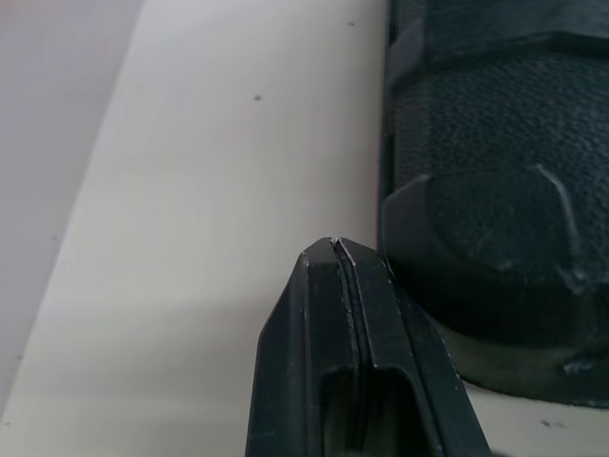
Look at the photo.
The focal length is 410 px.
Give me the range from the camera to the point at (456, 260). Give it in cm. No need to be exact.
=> Approximately 7 centimeters
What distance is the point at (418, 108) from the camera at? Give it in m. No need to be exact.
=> Approximately 0.09 meters
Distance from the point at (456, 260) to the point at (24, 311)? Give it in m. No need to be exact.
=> Approximately 0.15 meters
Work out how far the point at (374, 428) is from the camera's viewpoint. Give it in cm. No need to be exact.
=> Approximately 6 centimeters
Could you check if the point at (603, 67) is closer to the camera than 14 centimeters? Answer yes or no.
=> Yes
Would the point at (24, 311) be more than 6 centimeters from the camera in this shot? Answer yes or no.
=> Yes
